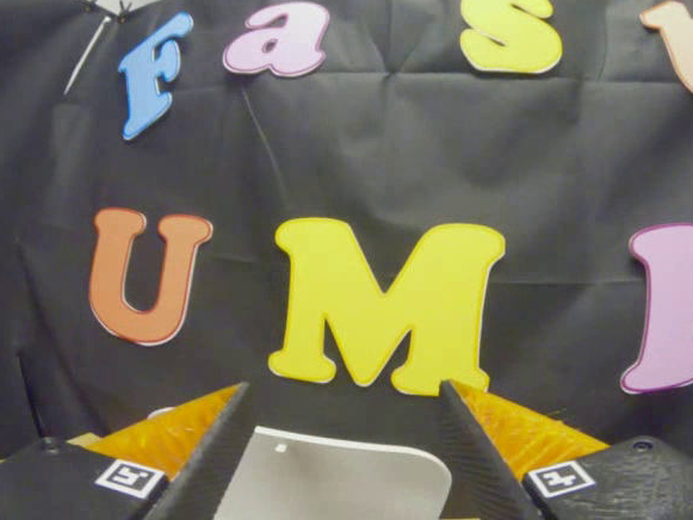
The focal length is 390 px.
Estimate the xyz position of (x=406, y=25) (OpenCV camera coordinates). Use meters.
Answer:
(0.111, -0.486, 0.568)

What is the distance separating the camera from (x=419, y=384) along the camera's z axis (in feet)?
1.712

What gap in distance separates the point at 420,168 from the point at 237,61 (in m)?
0.468

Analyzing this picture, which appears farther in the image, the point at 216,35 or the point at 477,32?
the point at 216,35

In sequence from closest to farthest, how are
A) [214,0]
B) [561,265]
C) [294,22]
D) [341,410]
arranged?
[561,265] < [341,410] < [294,22] < [214,0]

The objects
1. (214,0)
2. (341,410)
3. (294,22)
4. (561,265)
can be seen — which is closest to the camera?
(561,265)

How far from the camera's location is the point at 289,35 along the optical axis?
63.4 cm

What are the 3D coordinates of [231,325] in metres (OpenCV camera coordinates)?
(-0.192, 0.128, 0.613)

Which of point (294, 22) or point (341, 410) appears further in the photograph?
point (294, 22)

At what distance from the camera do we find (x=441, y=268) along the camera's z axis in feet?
1.716

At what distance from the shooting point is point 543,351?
0.471 metres

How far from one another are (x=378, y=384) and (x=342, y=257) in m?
0.226

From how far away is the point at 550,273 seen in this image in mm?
480

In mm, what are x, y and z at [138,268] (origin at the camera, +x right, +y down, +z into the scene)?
(-404, 30, 663)

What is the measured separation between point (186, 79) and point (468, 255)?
0.716 metres

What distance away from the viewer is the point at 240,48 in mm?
660

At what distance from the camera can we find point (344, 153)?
576 millimetres

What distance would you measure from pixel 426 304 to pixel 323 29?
61.6 centimetres

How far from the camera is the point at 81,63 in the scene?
793 millimetres

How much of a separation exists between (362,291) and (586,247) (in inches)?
13.31

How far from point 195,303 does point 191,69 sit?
578 mm

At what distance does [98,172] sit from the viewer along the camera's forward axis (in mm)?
723

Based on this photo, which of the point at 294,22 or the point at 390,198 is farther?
the point at 294,22
